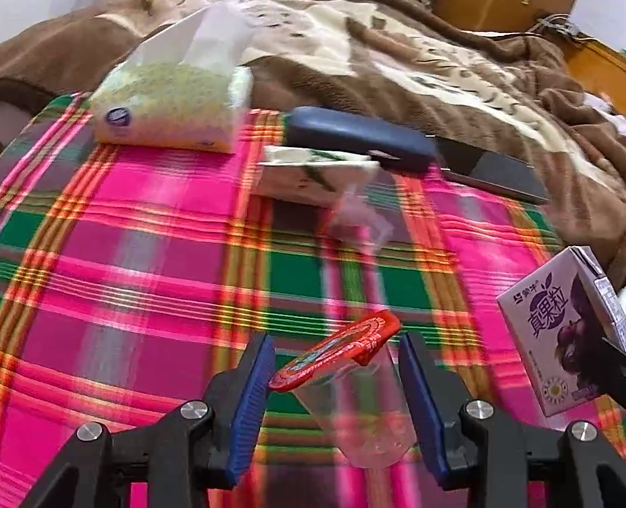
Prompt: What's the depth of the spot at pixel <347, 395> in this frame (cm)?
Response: Roughly 11.2 centimetres.

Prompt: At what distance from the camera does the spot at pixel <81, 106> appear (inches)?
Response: That's 12.4 inches.

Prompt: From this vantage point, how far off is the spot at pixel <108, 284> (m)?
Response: I'd say 0.194 metres.

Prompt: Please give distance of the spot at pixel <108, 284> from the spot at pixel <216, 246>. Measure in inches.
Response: Roughly 3.0 inches in a straight line.

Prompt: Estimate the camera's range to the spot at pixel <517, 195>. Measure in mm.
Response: 360 millimetres, roughly.

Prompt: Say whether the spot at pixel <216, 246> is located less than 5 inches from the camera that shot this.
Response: No

